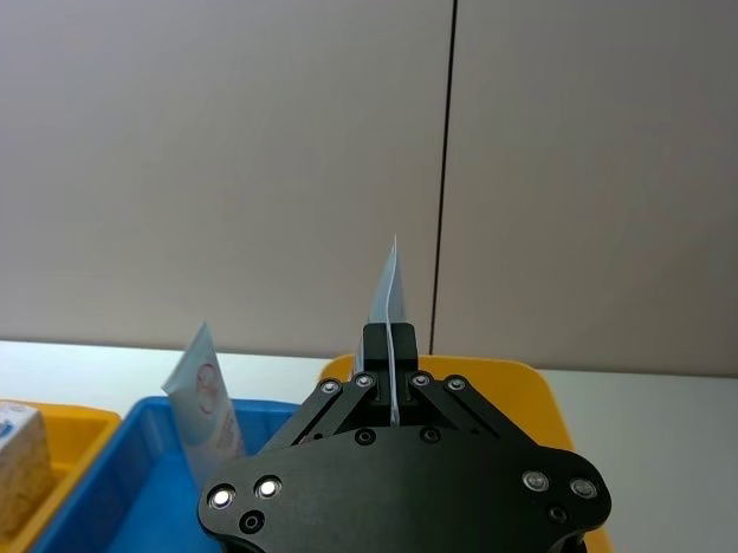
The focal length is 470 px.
- From where this photo was taken, how far away is the spot at pixel x=484, y=26? Report lengths in cm. Format: JSON
- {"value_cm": 42.6}
- Estimate the distance from the camera to the spot at pixel x=270, y=403. Report lengths in cm. Format: JSON
- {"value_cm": 43.9}
- Answer this for the image: the spot at pixel x=231, y=30 closer to the camera than the spot at pixel x=558, y=507? Format: JSON
- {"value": false}
